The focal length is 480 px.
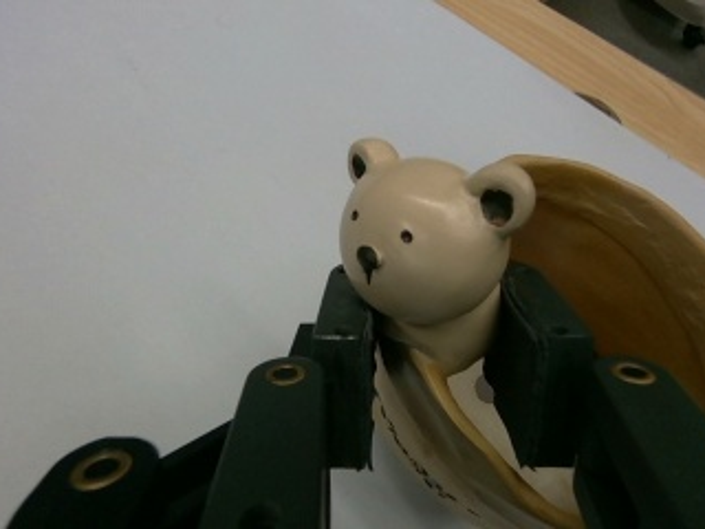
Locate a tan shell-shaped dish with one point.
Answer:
[670,320]

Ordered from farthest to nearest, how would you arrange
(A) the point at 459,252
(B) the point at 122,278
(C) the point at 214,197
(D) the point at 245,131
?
(D) the point at 245,131
(C) the point at 214,197
(B) the point at 122,278
(A) the point at 459,252

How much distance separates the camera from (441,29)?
286 mm

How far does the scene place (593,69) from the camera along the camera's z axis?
31.0 centimetres

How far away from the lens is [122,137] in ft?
0.751

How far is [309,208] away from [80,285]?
0.094 metres

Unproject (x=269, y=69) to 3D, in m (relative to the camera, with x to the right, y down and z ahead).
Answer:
(-0.044, -0.104, 0.259)

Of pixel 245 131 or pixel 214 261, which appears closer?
pixel 214 261

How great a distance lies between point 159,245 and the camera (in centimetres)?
20.1

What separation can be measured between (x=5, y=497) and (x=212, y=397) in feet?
0.211

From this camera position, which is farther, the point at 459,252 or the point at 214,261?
the point at 214,261

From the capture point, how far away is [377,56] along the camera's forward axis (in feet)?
0.887

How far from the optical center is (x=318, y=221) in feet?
0.693

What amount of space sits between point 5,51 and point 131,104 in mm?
74

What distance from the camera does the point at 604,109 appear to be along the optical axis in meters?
0.291

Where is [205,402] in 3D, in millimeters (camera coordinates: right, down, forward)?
(-51, 48, 171)

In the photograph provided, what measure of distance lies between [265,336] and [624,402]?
0.141 meters

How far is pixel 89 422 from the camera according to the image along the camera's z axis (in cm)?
16.6
